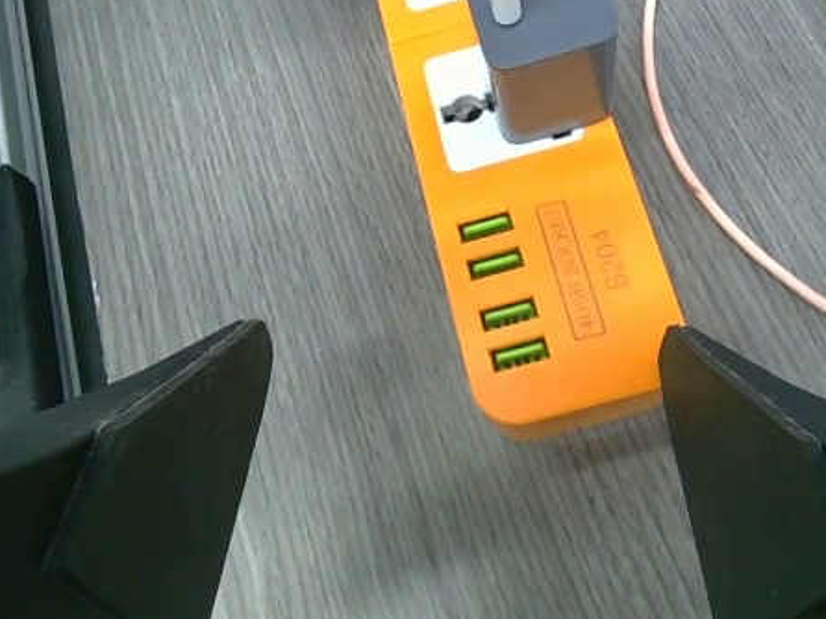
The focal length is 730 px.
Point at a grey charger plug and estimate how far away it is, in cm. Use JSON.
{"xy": [550, 60], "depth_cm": 14.6}
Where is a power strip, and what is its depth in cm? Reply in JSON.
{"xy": [558, 286], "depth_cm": 16.0}
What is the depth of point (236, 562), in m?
0.18
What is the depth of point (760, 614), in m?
0.10
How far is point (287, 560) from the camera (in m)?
0.18
